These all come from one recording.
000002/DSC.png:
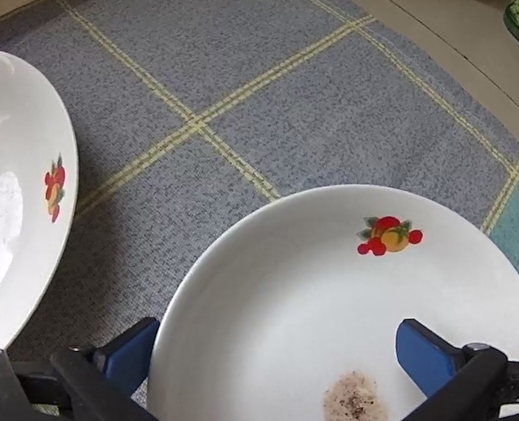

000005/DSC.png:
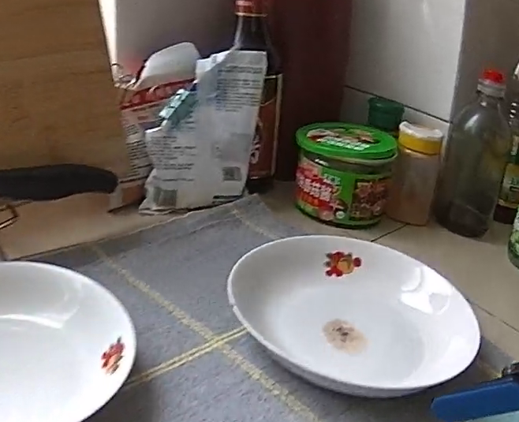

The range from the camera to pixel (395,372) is 38.1 cm.
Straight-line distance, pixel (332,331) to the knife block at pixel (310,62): 33.2 cm.
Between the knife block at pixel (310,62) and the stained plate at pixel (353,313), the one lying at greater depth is the knife block.
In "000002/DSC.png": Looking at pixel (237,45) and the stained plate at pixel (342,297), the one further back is pixel (237,45).
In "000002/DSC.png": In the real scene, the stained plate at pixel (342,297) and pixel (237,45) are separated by 16.8 cm, point to point.
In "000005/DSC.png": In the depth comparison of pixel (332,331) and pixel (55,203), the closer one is pixel (332,331).
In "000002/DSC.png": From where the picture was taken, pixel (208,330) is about 14.4 cm away.
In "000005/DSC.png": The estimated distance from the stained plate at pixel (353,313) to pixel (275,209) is 19.6 cm.
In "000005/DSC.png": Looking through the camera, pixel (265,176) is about 63.4 cm away.
